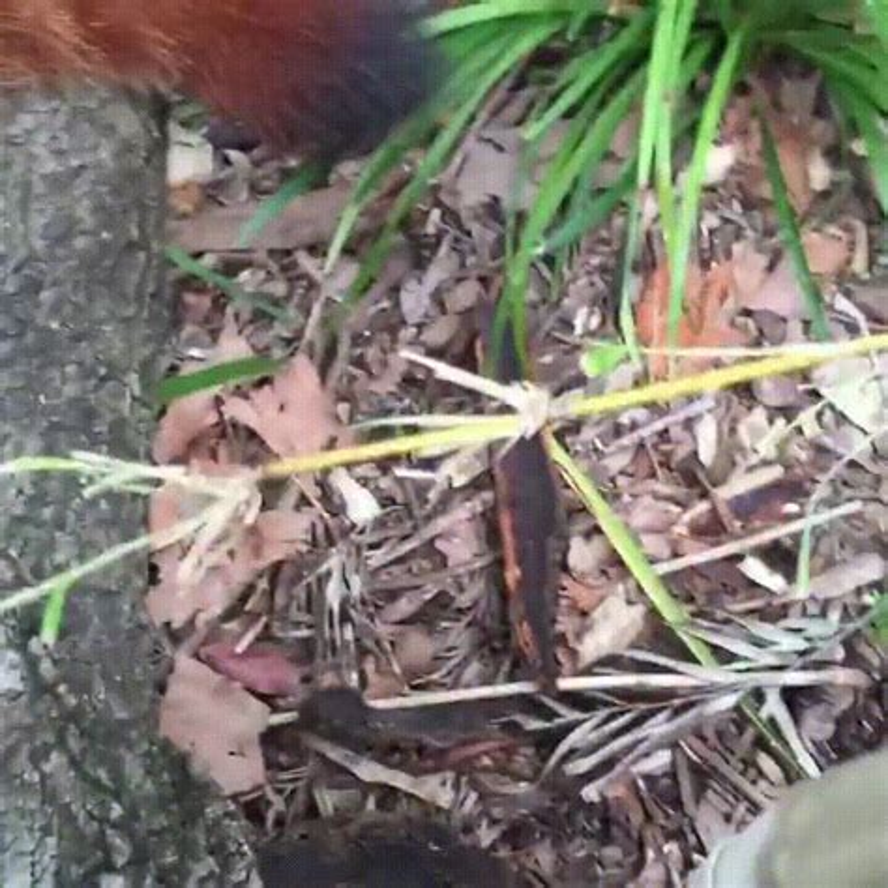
depth to the green grass blade @ (699,175) = 1.43m
the dried leaf @ (214,725) physical width = 0.05m
object width the reddish wood fragment = 0.03m
the reddish wood fragment longest dimension = 0.21m
